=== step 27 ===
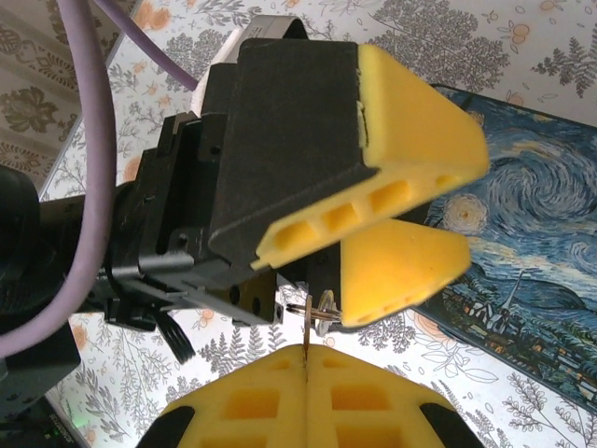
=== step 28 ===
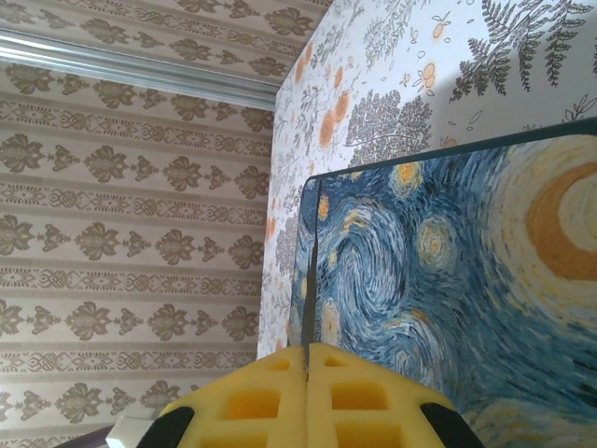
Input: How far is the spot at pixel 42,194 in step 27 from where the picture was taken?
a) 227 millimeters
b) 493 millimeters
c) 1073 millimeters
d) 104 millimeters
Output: b
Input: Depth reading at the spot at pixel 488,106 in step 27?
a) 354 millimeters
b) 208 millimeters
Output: b
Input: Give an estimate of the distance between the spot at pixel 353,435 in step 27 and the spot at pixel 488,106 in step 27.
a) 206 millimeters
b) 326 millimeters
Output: a
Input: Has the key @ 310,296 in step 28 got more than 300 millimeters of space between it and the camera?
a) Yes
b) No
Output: b
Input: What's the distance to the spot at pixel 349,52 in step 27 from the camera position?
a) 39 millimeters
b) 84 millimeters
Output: b
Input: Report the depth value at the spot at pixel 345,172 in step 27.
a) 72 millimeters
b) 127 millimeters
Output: a
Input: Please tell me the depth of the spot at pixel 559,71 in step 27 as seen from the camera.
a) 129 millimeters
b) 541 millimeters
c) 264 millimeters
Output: c
